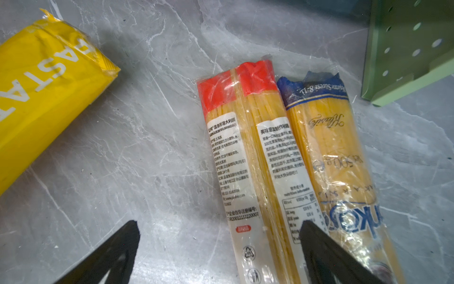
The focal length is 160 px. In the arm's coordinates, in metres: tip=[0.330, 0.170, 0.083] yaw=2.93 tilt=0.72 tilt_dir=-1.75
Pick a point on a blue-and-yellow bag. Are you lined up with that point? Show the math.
Blue-and-yellow bag: pixel (331, 148)
Where the gripper would land if it went straight down: (221, 208)
Gap right in the picture ≈ 0.099 m
Gap up in the picture ≈ 0.052 m
Picture right, in the arm's axes = (cos(yaw), sin(yaw)) = (cos(2.93), sin(2.93)) = (-0.978, 0.210)
Picture up, in the arm's axes = (-sin(yaw), cos(yaw)) = (-0.210, -0.978)
Move = gap right × picture right + gap up × picture up = 0.099 × (-0.978, 0.210) + 0.052 × (-0.210, -0.978) = (-0.108, -0.030) m
New position = tip + move = (0.330, 0.170) + (-0.108, -0.030) = (0.222, 0.140) m
Length of the move = √((-0.108)² + (-0.030)²) = 0.112 m
Lined up (within 0.02 m)? 0.112 ≥ 0.02, so no
